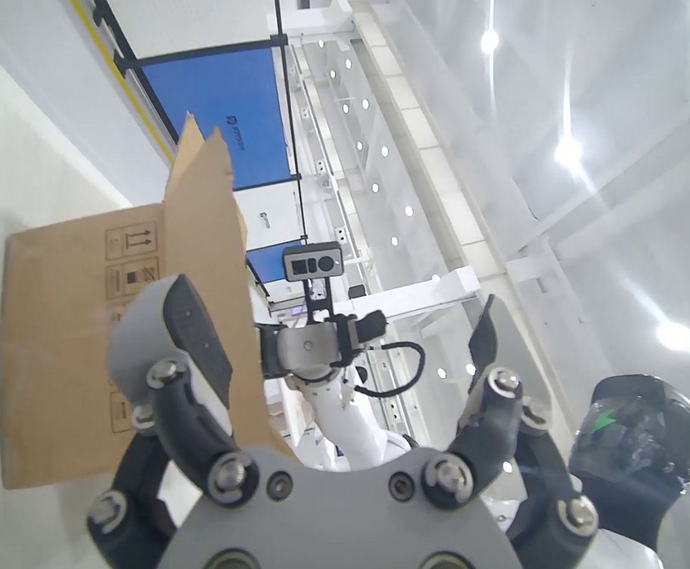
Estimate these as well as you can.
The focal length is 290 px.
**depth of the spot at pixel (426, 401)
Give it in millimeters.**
Approx. 6181 millimeters.

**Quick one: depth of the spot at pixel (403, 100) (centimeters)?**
Approx. 543.9 centimeters.

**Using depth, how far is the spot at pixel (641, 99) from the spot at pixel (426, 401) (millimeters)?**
Approx. 5805 millimeters.

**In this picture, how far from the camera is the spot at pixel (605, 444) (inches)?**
Approx. 17.8 inches.

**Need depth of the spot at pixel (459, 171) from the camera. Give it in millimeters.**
Approx. 5085 millimeters.

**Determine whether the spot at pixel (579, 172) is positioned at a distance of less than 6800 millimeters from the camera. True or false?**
True.

